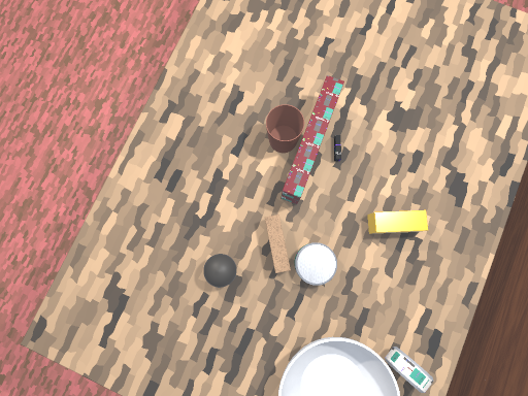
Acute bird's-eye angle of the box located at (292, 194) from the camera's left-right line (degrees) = 69
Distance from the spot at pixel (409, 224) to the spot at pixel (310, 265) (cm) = 21
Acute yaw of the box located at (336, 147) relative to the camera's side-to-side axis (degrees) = 89
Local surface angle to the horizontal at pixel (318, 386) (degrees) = 0
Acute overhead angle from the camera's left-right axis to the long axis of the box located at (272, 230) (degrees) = 79
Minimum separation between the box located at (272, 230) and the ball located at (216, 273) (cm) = 8
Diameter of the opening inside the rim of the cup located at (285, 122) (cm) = 7
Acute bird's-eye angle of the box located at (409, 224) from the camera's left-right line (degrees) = 2
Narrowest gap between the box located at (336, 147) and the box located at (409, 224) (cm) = 13
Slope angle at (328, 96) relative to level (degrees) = 0
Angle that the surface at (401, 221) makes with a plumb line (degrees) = 90
